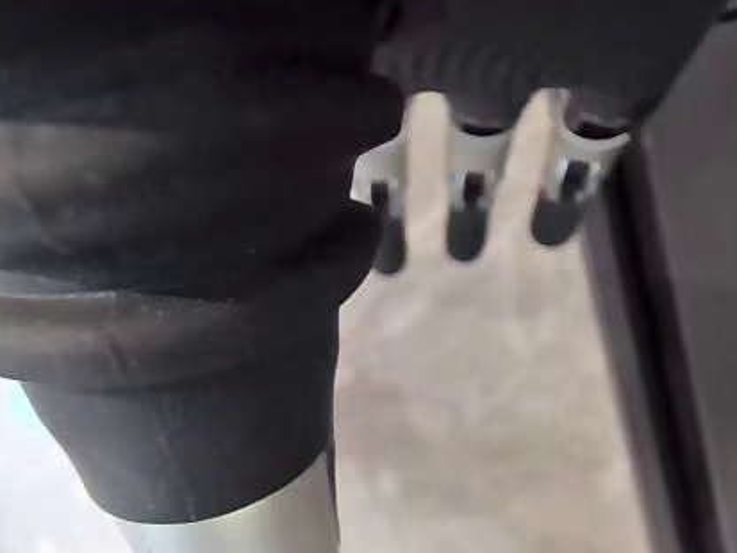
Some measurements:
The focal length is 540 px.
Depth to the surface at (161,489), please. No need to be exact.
3 inches.
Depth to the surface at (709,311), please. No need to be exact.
11 inches.
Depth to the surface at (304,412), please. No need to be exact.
3 inches.
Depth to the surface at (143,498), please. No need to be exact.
3 inches.
